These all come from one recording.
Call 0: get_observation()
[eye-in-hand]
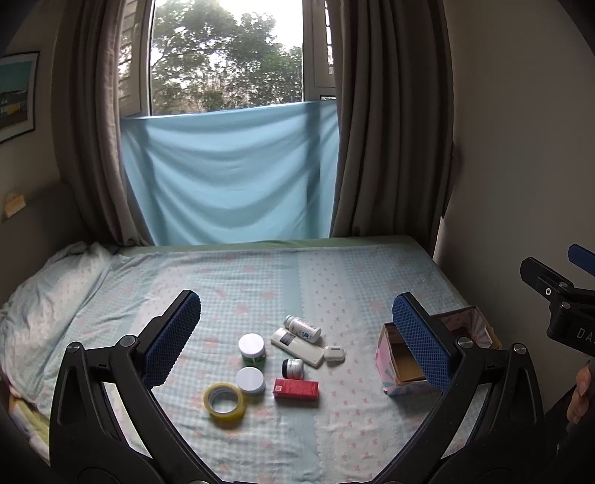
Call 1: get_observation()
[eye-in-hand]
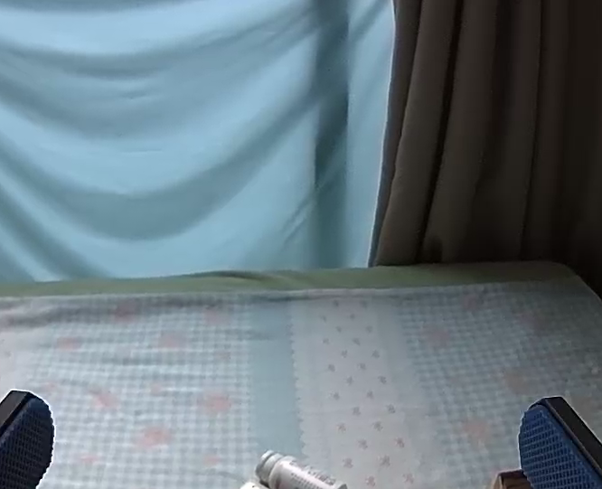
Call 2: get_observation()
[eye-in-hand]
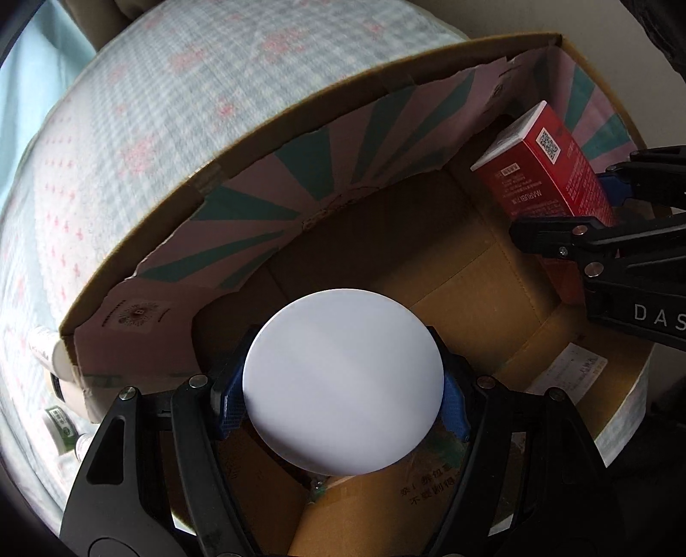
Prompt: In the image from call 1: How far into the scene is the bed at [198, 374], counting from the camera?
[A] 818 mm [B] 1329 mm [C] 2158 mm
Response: A

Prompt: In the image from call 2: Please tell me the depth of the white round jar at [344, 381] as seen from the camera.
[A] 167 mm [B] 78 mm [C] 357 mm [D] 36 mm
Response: B

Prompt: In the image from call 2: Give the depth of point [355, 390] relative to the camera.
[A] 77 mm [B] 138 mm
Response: A

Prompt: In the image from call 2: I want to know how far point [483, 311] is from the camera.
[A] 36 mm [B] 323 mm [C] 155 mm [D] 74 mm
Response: C

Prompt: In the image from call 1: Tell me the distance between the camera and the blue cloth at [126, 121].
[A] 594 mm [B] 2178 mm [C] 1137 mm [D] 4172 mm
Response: C

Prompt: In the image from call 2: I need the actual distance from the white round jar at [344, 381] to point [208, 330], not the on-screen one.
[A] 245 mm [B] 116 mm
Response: B

